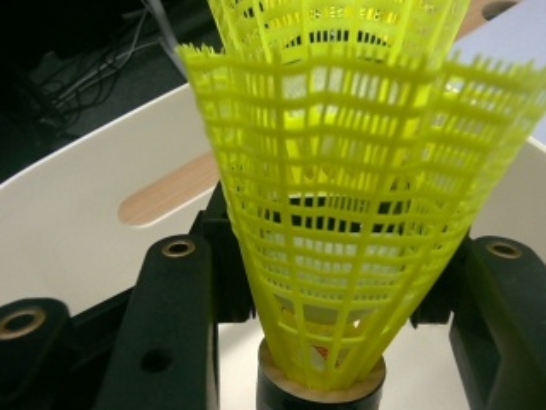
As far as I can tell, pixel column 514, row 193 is 4.9 inches from the camera.
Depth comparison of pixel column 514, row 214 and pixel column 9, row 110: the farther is pixel column 9, row 110.
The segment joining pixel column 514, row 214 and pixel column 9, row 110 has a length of 53.7 inches.
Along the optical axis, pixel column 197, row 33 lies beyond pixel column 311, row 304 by 63.6 inches.
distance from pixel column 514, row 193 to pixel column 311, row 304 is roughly 3.8 inches
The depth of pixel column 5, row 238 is 6.1 inches.
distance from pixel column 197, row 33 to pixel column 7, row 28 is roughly 29.1 inches
